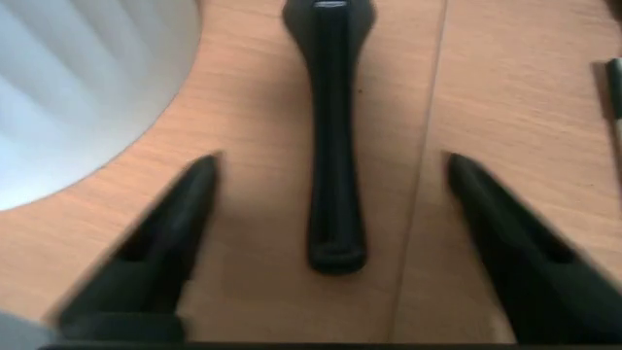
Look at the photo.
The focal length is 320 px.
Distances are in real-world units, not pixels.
**Question:** Distance, pixel <304, 110> to pixel <566, 34>?
**Answer:** 13 cm

**Question:** How far does the camera sit from pixel <368, 99>?
**Answer:** 14 cm

**Question:** Give the depth of pixel <271, 172> relative to the camera.
**Answer:** 13 cm

**Question:** So how far is pixel <419, 135> from pixel <294, 43>?
**Answer:** 7 cm

